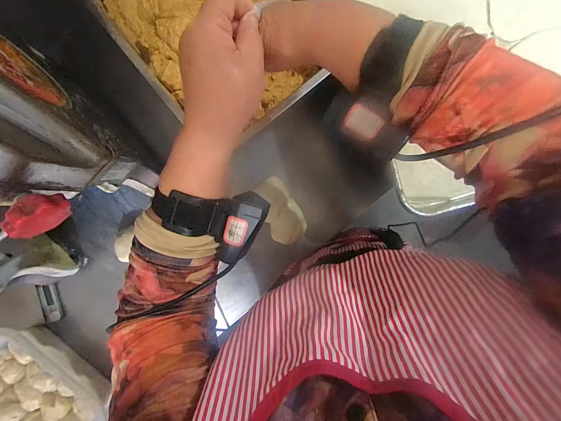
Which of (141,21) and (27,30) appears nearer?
(141,21)

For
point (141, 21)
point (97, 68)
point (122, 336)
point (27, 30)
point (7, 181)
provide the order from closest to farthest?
point (7, 181) → point (122, 336) → point (141, 21) → point (27, 30) → point (97, 68)

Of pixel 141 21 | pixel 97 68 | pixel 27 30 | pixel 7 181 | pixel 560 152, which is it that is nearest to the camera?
pixel 560 152

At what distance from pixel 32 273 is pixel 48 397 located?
0.754 feet

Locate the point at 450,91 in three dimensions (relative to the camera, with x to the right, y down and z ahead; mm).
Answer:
(114, -80, 181)

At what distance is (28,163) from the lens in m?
0.214

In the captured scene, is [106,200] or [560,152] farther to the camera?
[106,200]

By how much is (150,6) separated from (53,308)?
55.8 centimetres

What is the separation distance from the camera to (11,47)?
268 mm

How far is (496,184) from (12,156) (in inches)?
14.13

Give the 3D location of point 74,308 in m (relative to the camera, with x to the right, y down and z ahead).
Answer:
(-0.407, 0.193, 0.532)

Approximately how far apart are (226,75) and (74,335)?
0.600 m

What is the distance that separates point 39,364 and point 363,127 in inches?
24.36

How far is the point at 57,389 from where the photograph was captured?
1.532 feet

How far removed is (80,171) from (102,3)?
321mm

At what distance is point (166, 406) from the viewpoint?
0.205 m

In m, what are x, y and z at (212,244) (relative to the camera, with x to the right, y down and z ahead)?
(-0.066, 0.032, 0.259)

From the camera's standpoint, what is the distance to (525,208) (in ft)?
0.614

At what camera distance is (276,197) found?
0.491 metres

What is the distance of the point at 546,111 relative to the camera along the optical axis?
6.50 inches

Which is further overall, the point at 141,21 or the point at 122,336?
the point at 141,21

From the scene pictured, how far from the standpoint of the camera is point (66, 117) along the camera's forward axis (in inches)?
10.08

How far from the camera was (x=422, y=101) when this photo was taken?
0.191 m
